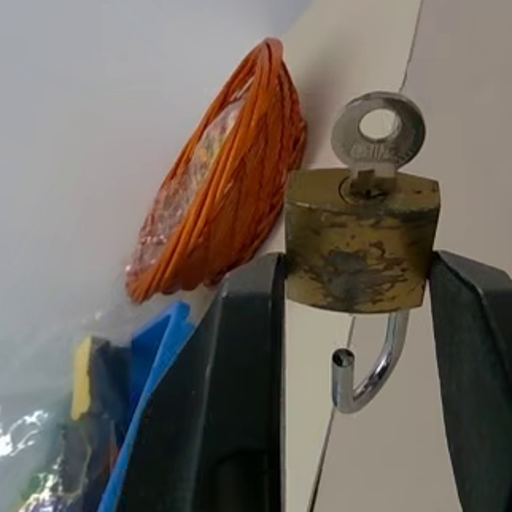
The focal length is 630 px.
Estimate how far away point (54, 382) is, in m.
0.504
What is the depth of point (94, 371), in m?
0.507
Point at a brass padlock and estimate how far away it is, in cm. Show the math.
Position in the image: (363, 237)
Endpoints: (341, 312), (385, 93)
Apparent size = √((385 − 341)² + (312 − 93)²) = 223 px
Real size ≈ 3.6 cm
Depth = focal length × real size / apparent size = 630 × 3.6 / 223 = 10.2 cm
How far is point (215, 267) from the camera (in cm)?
51.4
